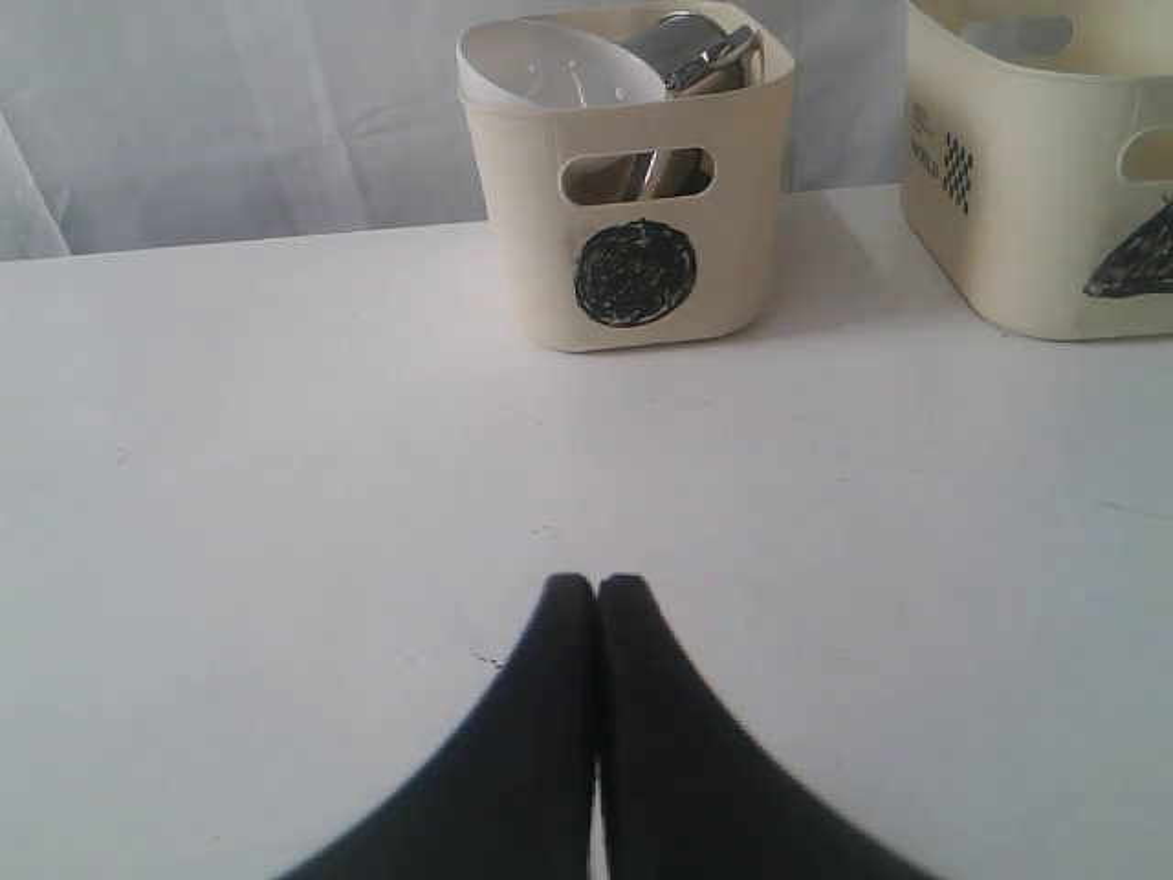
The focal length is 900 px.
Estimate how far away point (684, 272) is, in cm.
48.9
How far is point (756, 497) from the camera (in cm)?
40.5
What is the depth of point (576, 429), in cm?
46.3
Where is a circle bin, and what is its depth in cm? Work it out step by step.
Location: (633, 220)
Edge pixels: (485, 190), (782, 159)
Size in the image = √((782 - 485)² + (190 - 159)²) = 299 px
Actual size ≈ 15.7 cm
Distance from the camera = focal length × actual size / size in the image = 900 × 15.7 / 299 = 47.3 cm
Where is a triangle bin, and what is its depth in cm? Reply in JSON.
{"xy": [1045, 165], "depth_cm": 43.5}
